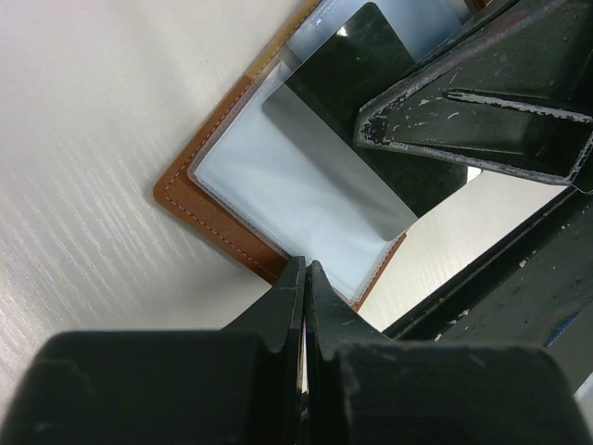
The scene depth at the card holder at [199, 199] is 13.3 cm.
Looking through the camera, the credit card at [357, 56] is about 13.0 cm away.
Seen from the camera, the surface at [185, 121] lies at a depth of 12.9 cm.
Between the surface at [103, 275] and the surface at [573, 339], the greater distance from the camera belongs to the surface at [573, 339].
distance from the card holder at [199, 199] to the credit card at [357, 56] is roughly 7.7 cm
